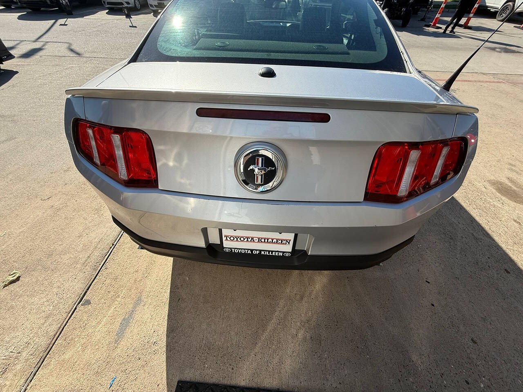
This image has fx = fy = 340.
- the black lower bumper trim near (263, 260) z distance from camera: 134.4cm.
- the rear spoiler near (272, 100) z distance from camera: 108.7cm.
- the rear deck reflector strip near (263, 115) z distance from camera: 110.6cm.
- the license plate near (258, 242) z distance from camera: 130.3cm.
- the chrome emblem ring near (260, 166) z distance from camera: 113.6cm.
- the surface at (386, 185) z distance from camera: 119.7cm.
